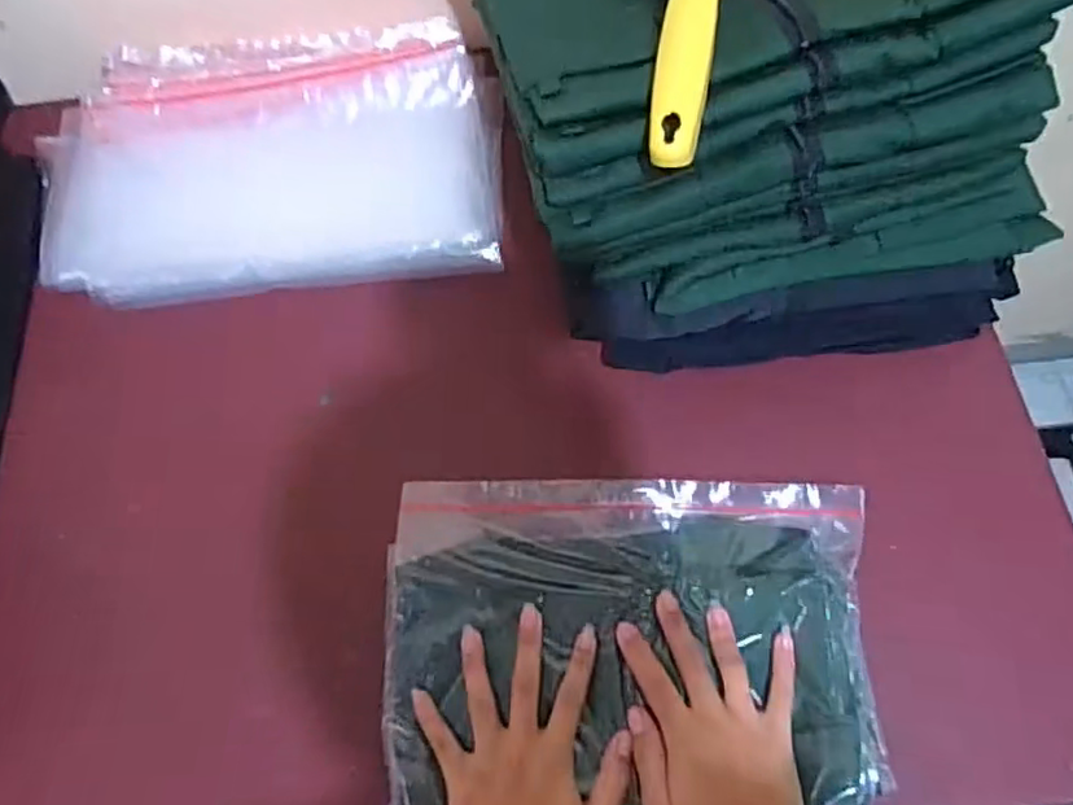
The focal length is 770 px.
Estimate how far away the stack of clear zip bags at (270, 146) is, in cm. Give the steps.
Opposite edges: (47, 187), (500, 140)
True size ≈ 37.3 cm
Size in pixels = √((500 - 47)² + (187 - 140)²) = 455 px
Depth = focal length · true size / size in pixels = 770 · 37.3 / 455 = 63.1 cm
